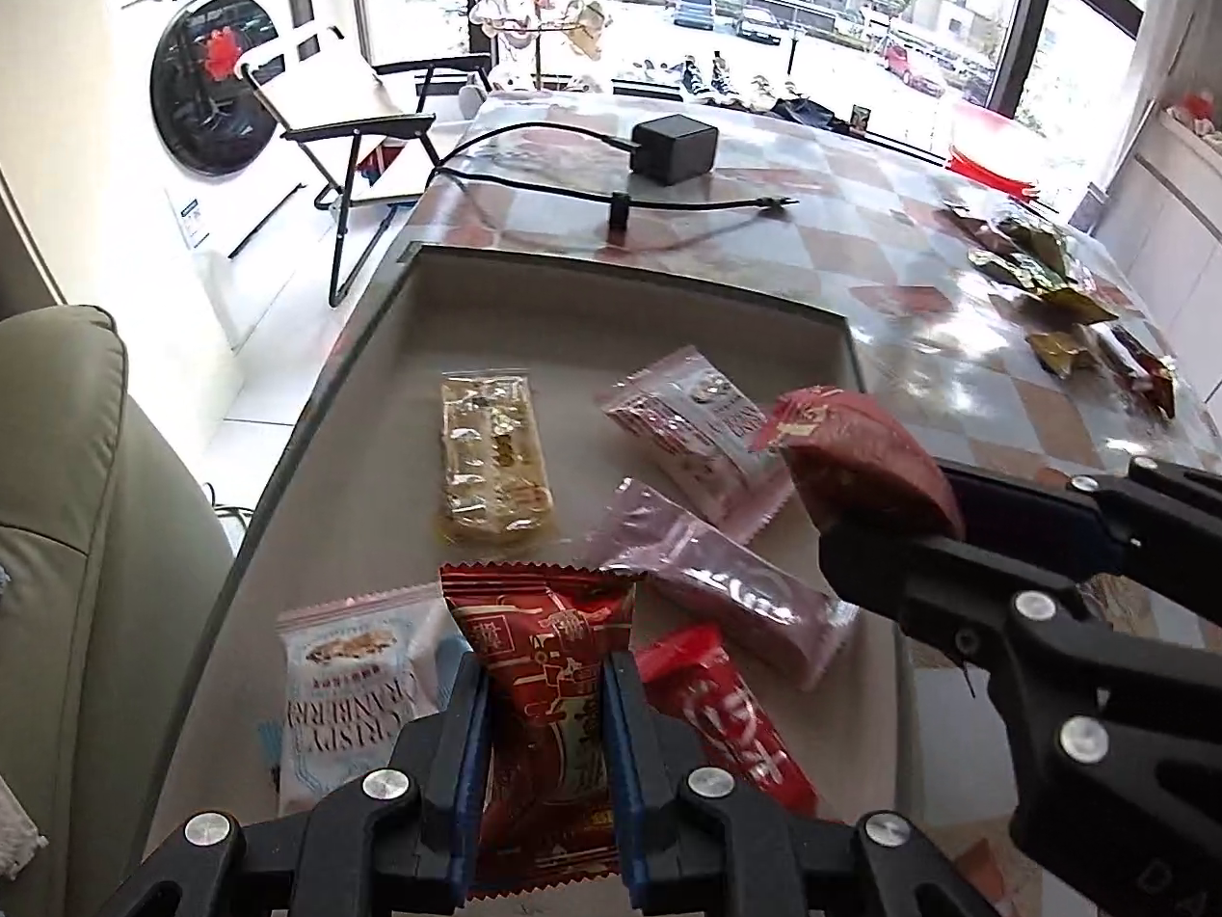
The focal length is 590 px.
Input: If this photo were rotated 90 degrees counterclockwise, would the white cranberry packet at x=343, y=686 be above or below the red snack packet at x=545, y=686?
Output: Below.
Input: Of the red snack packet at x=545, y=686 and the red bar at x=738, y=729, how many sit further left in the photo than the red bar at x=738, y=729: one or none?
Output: One.
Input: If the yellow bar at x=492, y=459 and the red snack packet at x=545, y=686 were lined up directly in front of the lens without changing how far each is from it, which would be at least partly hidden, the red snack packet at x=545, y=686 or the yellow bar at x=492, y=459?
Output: The yellow bar.
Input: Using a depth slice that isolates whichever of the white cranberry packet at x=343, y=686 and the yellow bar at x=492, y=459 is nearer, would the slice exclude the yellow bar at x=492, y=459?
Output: Yes.
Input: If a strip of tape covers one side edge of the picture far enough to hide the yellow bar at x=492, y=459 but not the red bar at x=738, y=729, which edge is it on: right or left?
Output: Left.
